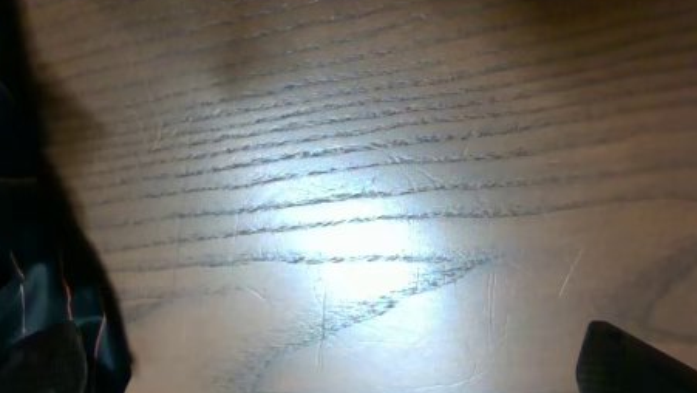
Point (382,359) is how far from the camera in centimeters?
Approximately 18.6 cm
How far into the scene is point (645,211), counting from the camera in centimeters?
Approximately 15.6 cm
What distance separates point (484,124) from the camera in centimeters?
Approximately 14.5 cm
Work out whether point (258,305) or point (271,54) is the more distant one.
Point (258,305)
depth from camera for point (249,96)
[centimeters]
Approximately 14.4 cm
Report the depth value at point (523,149). [centimeters]
Approximately 14.8 cm
Using depth, how far is point (249,96) from point (484,124) in centimeters?
Approximately 6.8 cm
